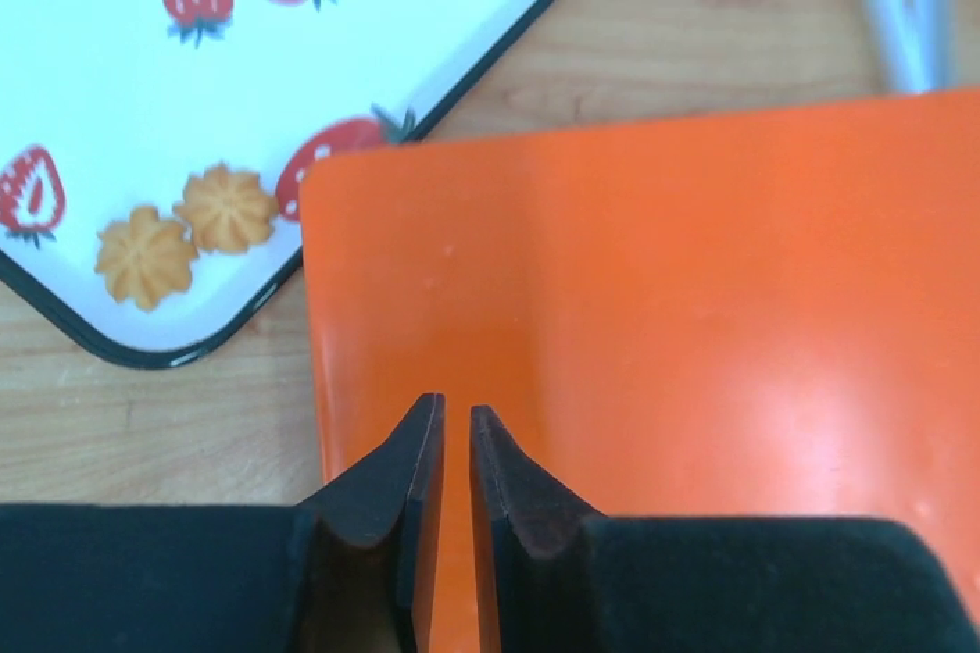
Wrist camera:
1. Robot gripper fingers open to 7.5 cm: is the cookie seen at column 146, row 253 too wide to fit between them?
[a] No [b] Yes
a
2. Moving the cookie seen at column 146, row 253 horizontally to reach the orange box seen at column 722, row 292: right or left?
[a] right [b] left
a
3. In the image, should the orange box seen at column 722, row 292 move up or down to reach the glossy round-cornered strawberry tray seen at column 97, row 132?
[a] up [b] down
a
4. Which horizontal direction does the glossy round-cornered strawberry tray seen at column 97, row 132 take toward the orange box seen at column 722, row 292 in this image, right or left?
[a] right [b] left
a
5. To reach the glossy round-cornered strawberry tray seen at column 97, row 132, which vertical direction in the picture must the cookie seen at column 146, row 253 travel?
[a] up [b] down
a
